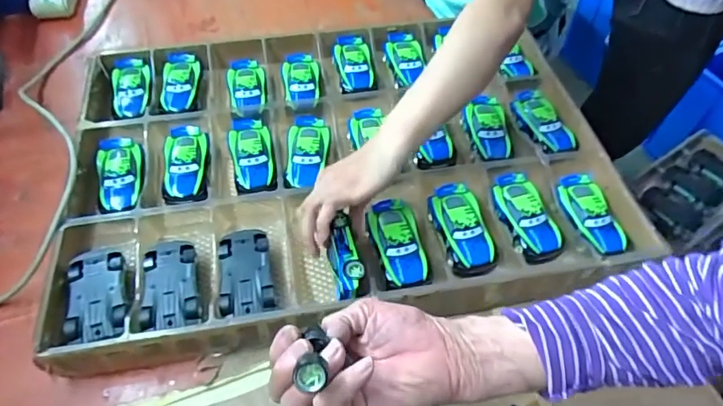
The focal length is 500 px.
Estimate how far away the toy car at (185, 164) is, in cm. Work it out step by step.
Edges: (187, 125), (184, 201)
Real size ~ 9.7 cm
Size in the image = sqrt((187 - 184)**2 + (201 - 125)**2) = 76 px
Distance = focal length * real size / size in the image = 500 * 9.7 / 76 = 63.8 cm
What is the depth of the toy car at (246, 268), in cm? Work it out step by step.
Edges: (246, 230), (246, 314)
Real size ~ 9.3 cm
Size in the image = 314 - 230 = 84 px
Distance = focal length * real size / size in the image = 500 * 9.3 / 84 = 55.4 cm
